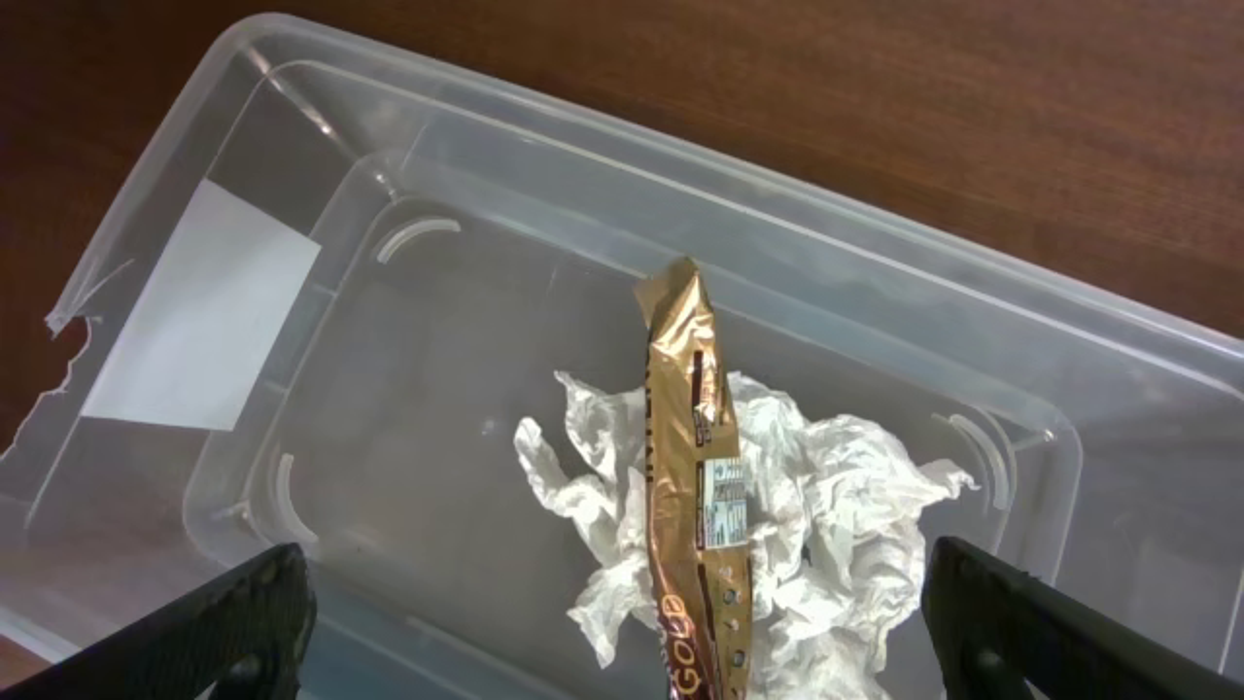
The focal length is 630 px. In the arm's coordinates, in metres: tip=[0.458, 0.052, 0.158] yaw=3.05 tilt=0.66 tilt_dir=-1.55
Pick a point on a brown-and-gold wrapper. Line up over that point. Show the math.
Brown-and-gold wrapper: at (696, 494)
Where the gripper would land: (651, 524)
Offset right in the image ≈ 0.015 m
Offset up in the image ≈ 0.009 m
Image right, in the arm's axes = (cos(yaw), sin(yaw)) = (cos(3.05), sin(3.05)) = (-0.996, 0.091)
Image up, in the arm's axes = (-sin(yaw), cos(yaw)) = (-0.091, -0.996)
Move = offset right * image right + offset up * image up = 0.015 * (-0.996, 0.091) + 0.009 * (-0.091, -0.996) = (-0.016, -0.008) m
New position = tip + move = (0.458, 0.052) + (-0.016, -0.008) = (0.442, 0.044) m
Length of the move = sqrt((-0.016)^2 + (-0.008)^2) = 0.018 m
Already lined up (within 0.02 m)? 0.018 < 0.02, so yes
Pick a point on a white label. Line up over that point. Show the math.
White label: at (191, 349)
Where the gripper would land: (651, 524)
Offset right in the image ≈ -0.159 m
Offset up in the image ≈ 0.057 m
Image right, in the arm's axes = (cos(yaw), sin(yaw)) = (cos(3.05), sin(3.05)) = (-0.996, 0.091)
Image up, in the arm's axes = (-sin(yaw), cos(yaw)) = (-0.091, -0.996)
Move = offset right * image right + offset up * image up = -0.159 * (-0.996, 0.091) + 0.057 * (-0.091, -0.996) = (0.153, -0.071) m
New position = tip + move = (0.458, 0.052) + (0.153, -0.071) = (0.611, -0.019) m
Length of the move = sqrt(0.153^2 + (-0.071)^2) = 0.169 m
Already lined up (within 0.02 m)? 0.169 >= 0.02, so no
